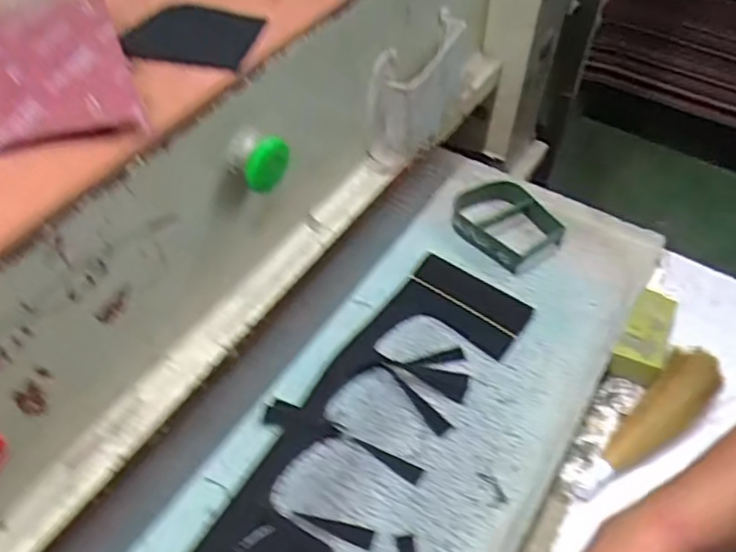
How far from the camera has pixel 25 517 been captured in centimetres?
38.1

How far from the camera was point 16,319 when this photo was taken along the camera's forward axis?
318 millimetres

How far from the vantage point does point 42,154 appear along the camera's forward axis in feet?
1.166

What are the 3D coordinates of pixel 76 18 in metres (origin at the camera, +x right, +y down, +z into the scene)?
(-0.198, -0.175, 0.424)

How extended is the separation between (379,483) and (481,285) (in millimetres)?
223

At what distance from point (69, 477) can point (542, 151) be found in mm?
735

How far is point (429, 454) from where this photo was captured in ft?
1.733

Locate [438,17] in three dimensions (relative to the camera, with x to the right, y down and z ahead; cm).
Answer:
(6.7, -24.5, 59.2)

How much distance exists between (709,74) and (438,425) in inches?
89.16

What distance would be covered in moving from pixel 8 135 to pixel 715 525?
446mm

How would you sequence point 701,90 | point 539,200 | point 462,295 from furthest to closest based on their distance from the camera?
point 701,90, point 539,200, point 462,295

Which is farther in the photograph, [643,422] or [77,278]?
[643,422]

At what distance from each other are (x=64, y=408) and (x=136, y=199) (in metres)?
0.150

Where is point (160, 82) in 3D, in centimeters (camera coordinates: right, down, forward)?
(-13.8, -12.8, 41.3)

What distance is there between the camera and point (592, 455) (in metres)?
0.558

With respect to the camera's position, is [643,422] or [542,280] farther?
[542,280]

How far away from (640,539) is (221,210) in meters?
0.328

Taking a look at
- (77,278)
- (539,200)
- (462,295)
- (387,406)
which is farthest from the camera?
(539,200)

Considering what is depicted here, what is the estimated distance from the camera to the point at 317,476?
0.515 m

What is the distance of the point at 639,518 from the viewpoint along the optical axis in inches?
13.54

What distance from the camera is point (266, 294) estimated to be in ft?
1.640

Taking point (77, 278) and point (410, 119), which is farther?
point (410, 119)

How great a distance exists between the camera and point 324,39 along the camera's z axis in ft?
1.468
